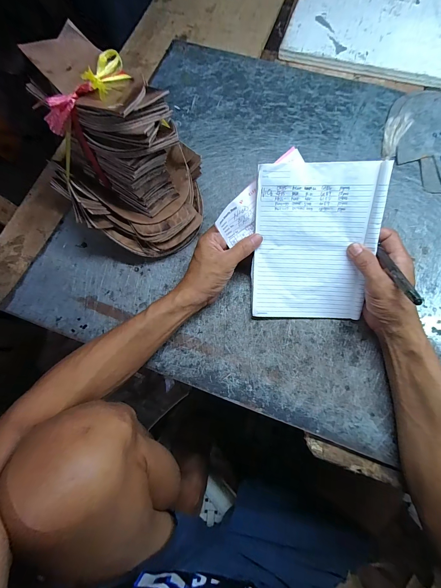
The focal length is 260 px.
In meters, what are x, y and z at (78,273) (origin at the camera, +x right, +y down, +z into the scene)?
(-0.216, -0.031, 0.397)

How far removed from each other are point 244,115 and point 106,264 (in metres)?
0.371

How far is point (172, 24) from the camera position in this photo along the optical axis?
1.831 feet

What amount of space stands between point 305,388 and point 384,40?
2.224 feet

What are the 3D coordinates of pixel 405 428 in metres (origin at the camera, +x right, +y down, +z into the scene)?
(0.211, 0.153, 0.297)

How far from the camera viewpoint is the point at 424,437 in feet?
0.916

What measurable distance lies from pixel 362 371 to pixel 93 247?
431mm

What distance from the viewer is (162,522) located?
31.0 centimetres

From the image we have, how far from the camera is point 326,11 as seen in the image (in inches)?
21.12

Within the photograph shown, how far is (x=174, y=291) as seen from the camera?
0.336 m

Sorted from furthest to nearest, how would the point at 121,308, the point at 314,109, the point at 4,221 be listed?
the point at 314,109 → the point at 4,221 → the point at 121,308

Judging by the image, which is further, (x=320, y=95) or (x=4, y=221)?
(x=320, y=95)

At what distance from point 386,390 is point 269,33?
2.380 feet

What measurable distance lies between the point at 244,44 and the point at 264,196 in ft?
1.443

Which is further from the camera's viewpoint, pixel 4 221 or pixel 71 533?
pixel 4 221

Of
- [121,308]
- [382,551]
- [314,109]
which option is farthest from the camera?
[382,551]

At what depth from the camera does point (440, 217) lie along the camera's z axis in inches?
16.19

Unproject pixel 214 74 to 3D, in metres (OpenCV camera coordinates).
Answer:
(-0.011, -0.434, 0.515)

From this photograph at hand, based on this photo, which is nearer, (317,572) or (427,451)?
(427,451)

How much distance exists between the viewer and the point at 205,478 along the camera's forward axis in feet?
1.763

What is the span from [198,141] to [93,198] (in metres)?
0.232

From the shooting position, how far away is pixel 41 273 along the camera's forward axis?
0.395 m

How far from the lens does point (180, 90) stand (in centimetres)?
50.1
